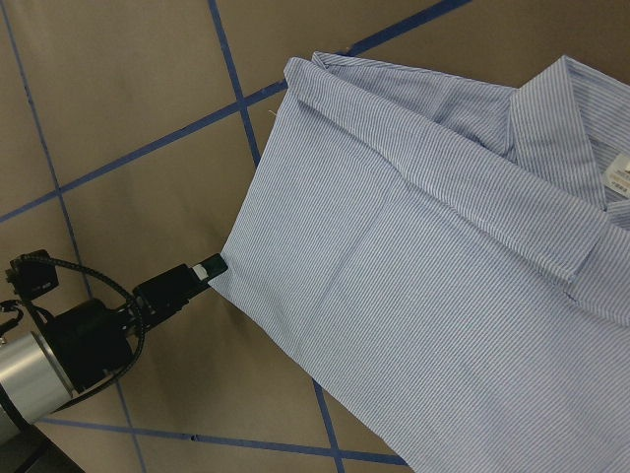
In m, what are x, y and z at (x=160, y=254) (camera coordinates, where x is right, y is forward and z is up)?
(-0.202, 0.592, -0.026)

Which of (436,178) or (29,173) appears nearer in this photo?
(436,178)

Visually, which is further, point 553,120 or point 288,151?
point 288,151

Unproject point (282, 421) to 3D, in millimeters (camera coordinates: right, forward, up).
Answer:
(-40, 536, -219)

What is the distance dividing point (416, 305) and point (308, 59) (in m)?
0.247

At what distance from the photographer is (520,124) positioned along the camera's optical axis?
341 millimetres

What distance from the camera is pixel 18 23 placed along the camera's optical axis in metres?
0.660

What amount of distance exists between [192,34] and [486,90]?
317 mm

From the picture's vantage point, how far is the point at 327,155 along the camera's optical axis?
431 mm

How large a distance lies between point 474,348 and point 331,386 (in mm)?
160

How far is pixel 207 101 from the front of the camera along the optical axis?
1.635 feet

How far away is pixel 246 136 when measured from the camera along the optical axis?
48.1 centimetres

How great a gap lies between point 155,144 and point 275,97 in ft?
0.618

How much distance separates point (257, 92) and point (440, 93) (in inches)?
7.38

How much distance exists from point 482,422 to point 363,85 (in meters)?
0.314

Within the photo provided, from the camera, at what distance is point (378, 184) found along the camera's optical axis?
1.329ft

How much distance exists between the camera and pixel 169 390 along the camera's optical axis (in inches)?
25.22

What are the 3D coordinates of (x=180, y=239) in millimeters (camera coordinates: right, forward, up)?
(-169, 566, -6)

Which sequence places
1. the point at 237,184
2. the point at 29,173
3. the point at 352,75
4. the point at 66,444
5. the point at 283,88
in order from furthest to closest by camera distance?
the point at 66,444, the point at 29,173, the point at 237,184, the point at 283,88, the point at 352,75

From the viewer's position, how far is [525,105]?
337mm

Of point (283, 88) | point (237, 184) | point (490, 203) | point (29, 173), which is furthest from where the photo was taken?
point (29, 173)

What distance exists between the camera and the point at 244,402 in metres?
0.564

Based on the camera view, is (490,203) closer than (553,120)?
No
